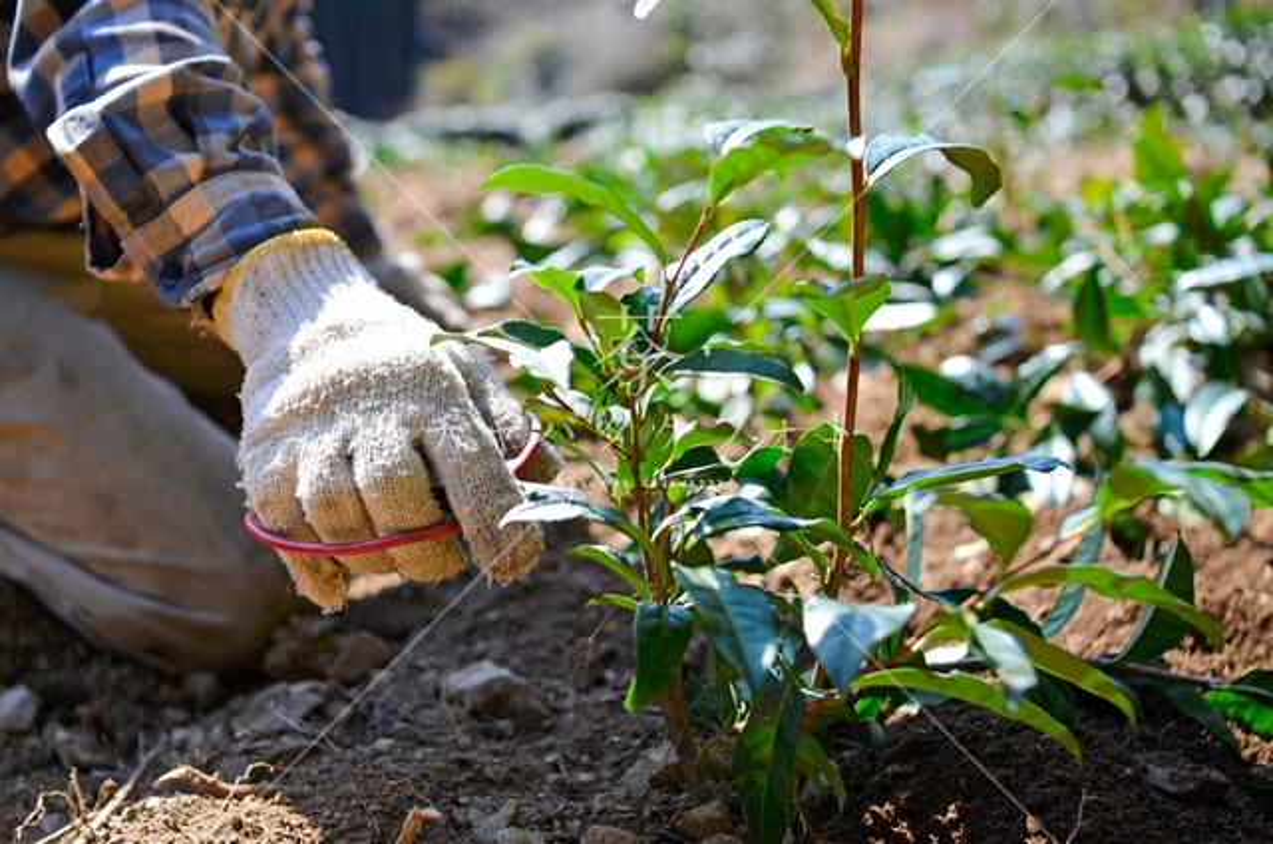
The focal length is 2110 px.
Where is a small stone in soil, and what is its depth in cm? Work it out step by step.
Position in the image: (496, 693)
Endpoints: (448, 677), (549, 713)
Apparent span = √((549 - 448)² + (713 - 677)²) = 107 px
Actual span ≈ 5.0 cm
Distance from the camera = focal length × actual span / apparent span = 2110 × 5.0 / 107 = 98.6 cm
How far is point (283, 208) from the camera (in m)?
0.961
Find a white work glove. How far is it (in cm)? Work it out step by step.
Position in the image: (368, 421)
Endpoints: (245, 257), (500, 580)
Apparent span = √((500 - 245)² + (580 - 257)²) = 412 px
Actual span ≈ 16.8 cm
Distance from the camera = focal length × actual span / apparent span = 2110 × 16.8 / 412 = 86.0 cm
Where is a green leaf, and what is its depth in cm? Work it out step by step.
Position in the image: (973, 697)
Endpoints: (860, 677), (1073, 733)
Apparent span = √((1073 - 860)² + (733 - 677)²) = 220 px
Actual span ≈ 8.0 cm
Distance from the camera = focal length × actual span / apparent span = 2110 × 8.0 / 220 = 76.7 cm
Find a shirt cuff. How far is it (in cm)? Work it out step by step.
Position in the image: (176, 225)
Endpoints: (54, 146), (317, 225)
Apparent span = √((317 - 54)² + (225 - 146)²) = 275 px
Actual span ≈ 12.5 cm
Distance from the camera = focal length × actual span / apparent span = 2110 × 12.5 / 275 = 95.9 cm
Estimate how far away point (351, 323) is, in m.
0.897
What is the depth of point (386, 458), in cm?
83.0
